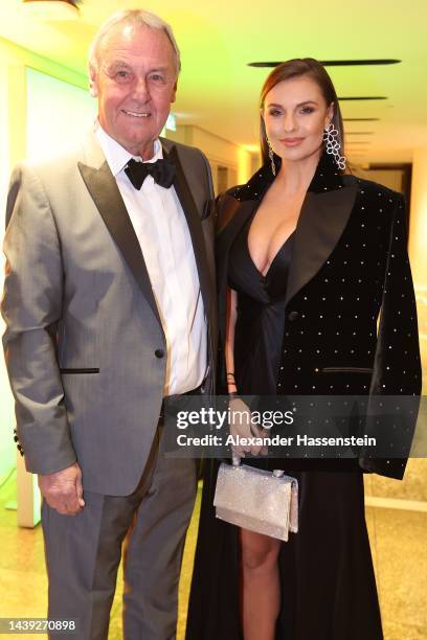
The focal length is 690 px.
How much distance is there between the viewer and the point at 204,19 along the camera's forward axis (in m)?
4.07

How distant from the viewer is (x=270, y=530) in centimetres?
199

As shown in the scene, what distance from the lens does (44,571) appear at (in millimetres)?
3145

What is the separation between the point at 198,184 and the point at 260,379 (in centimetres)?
62

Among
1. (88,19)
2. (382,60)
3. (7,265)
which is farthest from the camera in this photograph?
(382,60)

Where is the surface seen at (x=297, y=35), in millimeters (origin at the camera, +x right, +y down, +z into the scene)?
(562, -1902, 4590)

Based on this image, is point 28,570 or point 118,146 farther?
point 28,570

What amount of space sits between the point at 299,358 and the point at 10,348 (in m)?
0.80

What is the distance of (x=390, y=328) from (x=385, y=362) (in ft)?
0.32

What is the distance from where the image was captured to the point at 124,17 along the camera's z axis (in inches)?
70.4

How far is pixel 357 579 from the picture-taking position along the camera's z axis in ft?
7.15

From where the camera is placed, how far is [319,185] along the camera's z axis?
6.66 feet

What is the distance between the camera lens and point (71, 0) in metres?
3.34

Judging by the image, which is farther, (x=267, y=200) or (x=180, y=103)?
(x=180, y=103)

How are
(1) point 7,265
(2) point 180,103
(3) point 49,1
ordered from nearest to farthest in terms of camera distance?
(1) point 7,265 < (3) point 49,1 < (2) point 180,103

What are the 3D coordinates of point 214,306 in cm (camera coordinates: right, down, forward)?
(0, -4, 196)

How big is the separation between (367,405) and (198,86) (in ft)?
18.4

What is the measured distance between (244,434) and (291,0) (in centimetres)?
261

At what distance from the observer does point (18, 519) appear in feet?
11.7

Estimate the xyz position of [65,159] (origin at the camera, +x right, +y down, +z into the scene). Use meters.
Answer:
(-0.38, -0.41, 1.76)

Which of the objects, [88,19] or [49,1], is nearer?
[49,1]

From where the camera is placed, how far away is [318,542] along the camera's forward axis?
2154 mm

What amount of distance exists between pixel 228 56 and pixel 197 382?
4.07 meters
